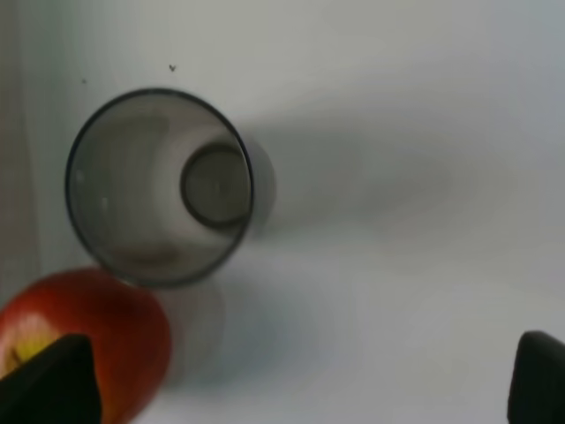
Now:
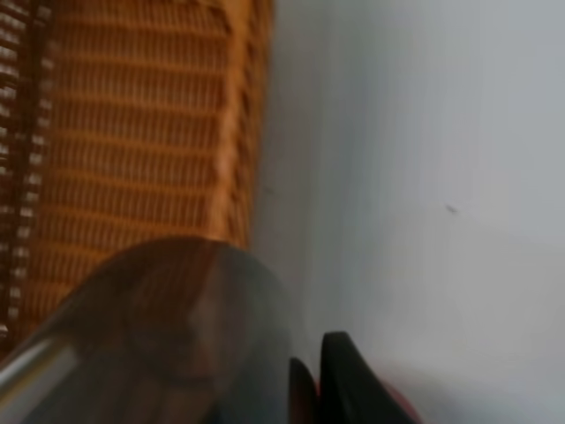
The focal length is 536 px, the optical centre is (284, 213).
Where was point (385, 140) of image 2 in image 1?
[117, 23]
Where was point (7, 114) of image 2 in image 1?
out of view
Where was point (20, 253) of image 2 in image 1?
out of view
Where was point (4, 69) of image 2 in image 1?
out of view
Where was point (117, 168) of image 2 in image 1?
out of view
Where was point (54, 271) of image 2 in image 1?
out of view
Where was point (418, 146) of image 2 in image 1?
[153, 23]
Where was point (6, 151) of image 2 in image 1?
out of view
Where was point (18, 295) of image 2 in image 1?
out of view
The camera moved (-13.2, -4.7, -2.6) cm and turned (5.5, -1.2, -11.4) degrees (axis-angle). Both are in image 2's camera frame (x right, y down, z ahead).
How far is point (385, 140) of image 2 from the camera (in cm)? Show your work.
In image 1: (117, 23)
Lens distortion: small
Corrected for the turn = (117, 23) rotated by (-5.5, 1.2, 11.4) degrees = (168, 53)
Disparity in x = 168 - 385 = -217 px
Pixels from centre = 168 - 284 = -116 px
Depth = (focal length × move right - pixels from centre × move ahead) / disparity = (536 × (-13.2) - (-116) × (-2.6)) / (-217) = (-7075.2 - 301.6) / (-217) = -7376.8 / (-217) = 34.0 cm
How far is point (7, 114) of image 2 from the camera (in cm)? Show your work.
In image 1: out of view, so can't triangulate
Estimated depth ≈ 35.5 cm
